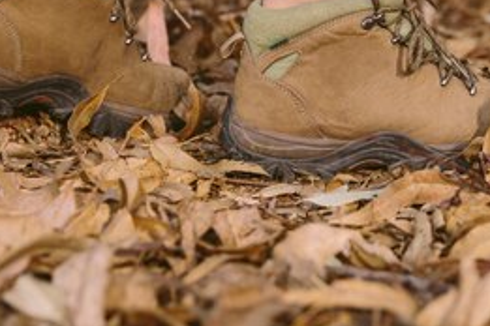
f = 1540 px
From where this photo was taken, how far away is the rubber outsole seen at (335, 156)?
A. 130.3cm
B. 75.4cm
A
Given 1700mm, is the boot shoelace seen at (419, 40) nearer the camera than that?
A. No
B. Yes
B
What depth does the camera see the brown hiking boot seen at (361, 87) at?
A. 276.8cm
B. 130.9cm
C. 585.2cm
B
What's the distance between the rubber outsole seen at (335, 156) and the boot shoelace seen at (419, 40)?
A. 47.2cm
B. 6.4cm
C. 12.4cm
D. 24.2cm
C
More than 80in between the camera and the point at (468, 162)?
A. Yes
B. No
B
